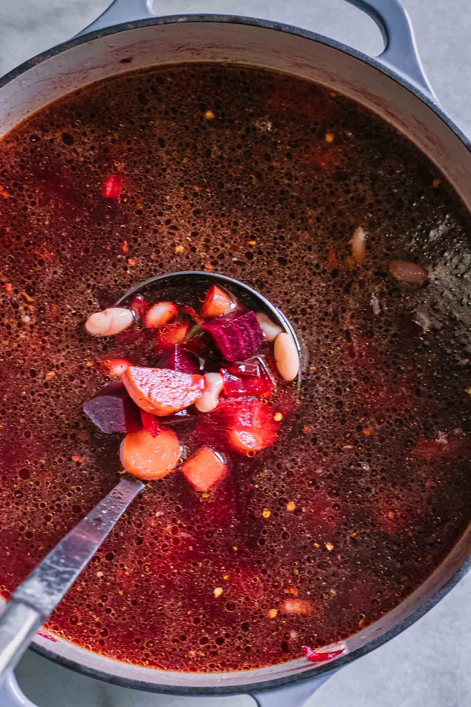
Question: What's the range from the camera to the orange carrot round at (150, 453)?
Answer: 0.35 meters.

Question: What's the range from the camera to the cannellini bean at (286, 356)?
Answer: 0.34 meters.

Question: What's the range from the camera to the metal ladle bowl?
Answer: 0.35 meters.

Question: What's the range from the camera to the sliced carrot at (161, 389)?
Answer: 0.33 meters.

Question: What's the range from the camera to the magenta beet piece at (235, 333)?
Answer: 0.34 meters.

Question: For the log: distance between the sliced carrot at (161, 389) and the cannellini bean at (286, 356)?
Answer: 0.05 meters.

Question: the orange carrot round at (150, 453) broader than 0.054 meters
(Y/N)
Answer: N.

